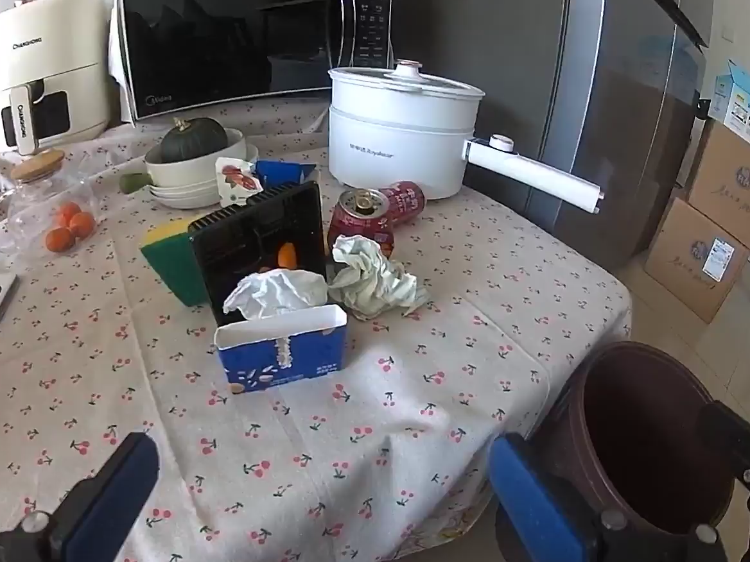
I need the width of the white tissue at (277, 291). (Unit: cm) Digits only.
=> 3.2
Measure the white tissue at (277, 291) for me, longest side. (Unit: cm) Digits only.
=> 7.9
Next: overall length of the blue carton at (280, 349). (Unit: cm) Digits only.
=> 9.2
